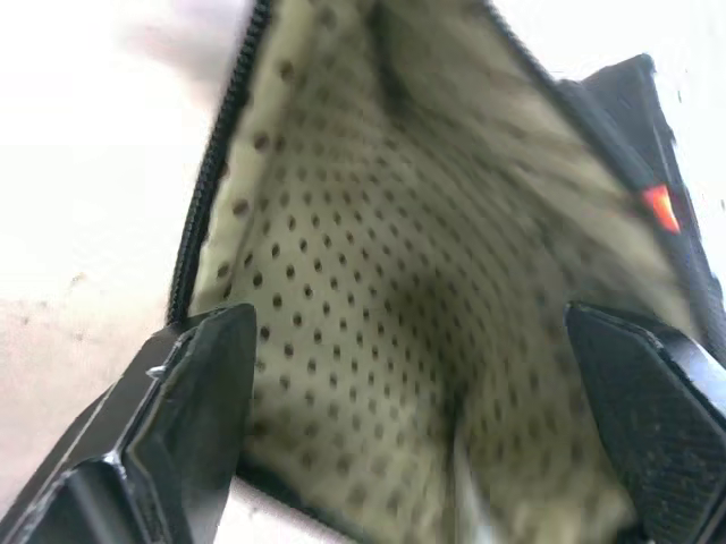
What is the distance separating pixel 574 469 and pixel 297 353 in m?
0.07

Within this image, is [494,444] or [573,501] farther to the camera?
[494,444]

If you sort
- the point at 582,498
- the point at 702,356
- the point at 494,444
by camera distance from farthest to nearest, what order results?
the point at 494,444, the point at 582,498, the point at 702,356

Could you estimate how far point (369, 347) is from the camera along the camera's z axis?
134mm

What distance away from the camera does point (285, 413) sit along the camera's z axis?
0.326 ft

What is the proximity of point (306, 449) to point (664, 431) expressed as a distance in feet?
0.22

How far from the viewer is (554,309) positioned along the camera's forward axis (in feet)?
0.34

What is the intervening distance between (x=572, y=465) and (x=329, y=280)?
7.3cm

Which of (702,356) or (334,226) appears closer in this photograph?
(702,356)

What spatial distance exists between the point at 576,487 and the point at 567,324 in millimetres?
33

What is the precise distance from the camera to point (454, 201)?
128 millimetres

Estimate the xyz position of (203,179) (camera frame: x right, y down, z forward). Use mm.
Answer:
(-26, -15, 75)

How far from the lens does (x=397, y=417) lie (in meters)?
0.13

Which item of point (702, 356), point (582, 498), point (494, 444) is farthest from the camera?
point (494, 444)

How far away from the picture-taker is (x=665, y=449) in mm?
67

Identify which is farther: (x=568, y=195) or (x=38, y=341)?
(x=38, y=341)

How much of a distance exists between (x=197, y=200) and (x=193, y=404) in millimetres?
35

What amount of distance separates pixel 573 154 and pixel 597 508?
0.07m

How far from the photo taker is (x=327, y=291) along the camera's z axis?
12.5cm

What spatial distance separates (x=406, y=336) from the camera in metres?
0.15

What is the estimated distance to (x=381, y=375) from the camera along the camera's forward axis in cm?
13.5

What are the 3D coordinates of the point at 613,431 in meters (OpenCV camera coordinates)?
(0.045, 0.028, 0.077)

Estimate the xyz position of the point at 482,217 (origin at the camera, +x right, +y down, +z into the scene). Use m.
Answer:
(0.034, -0.015, 0.122)
